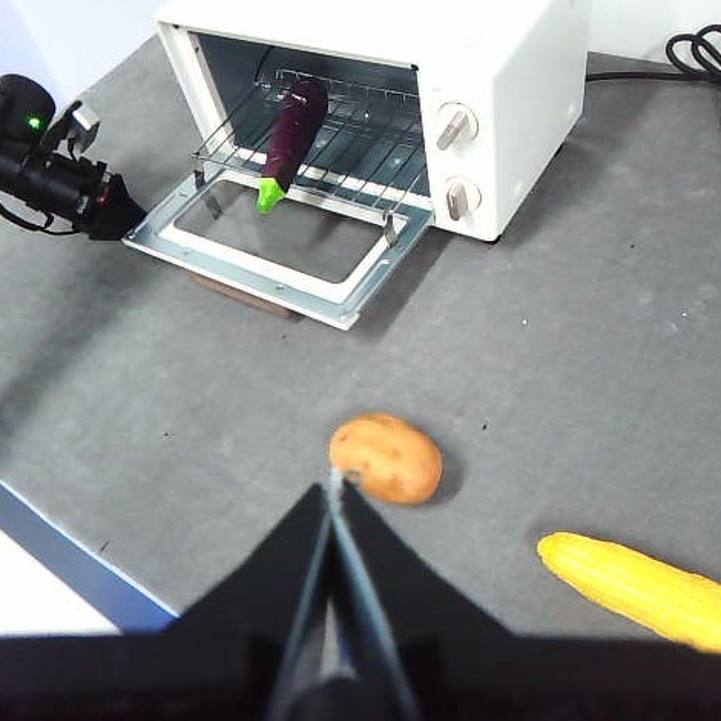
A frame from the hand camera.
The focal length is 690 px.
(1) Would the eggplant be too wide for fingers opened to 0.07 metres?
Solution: no
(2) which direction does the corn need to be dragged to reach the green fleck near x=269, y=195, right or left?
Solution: left
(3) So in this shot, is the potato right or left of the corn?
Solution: left
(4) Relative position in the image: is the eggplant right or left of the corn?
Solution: left
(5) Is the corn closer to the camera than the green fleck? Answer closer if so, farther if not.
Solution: closer
